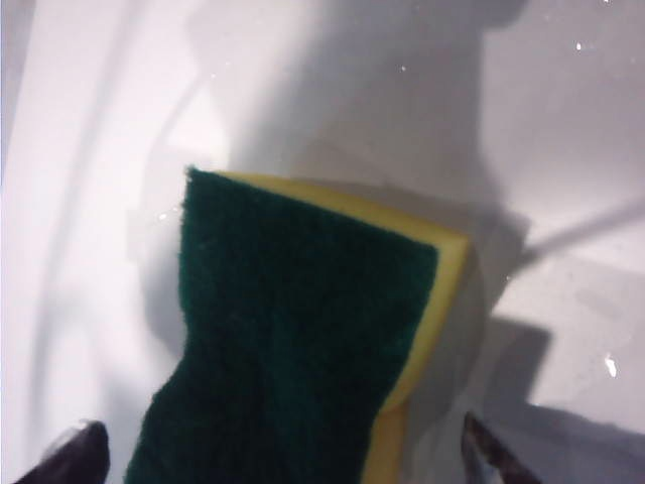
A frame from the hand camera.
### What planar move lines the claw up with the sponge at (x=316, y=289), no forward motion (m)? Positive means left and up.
[-0.006, 0.019]

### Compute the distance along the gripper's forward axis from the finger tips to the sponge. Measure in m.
0.019

